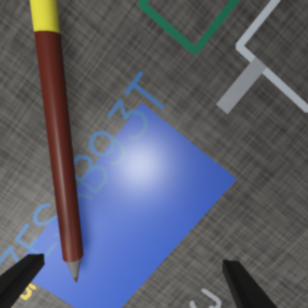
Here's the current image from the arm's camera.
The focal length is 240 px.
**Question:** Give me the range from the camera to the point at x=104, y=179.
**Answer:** The depth is 117mm.

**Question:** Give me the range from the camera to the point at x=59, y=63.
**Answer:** The depth is 99mm.

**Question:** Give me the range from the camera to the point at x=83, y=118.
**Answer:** The depth is 111mm.

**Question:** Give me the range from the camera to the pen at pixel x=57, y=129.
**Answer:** The depth is 102mm.

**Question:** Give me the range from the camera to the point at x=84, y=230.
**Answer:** The depth is 122mm.

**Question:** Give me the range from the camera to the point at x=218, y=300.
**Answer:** The depth is 131mm.

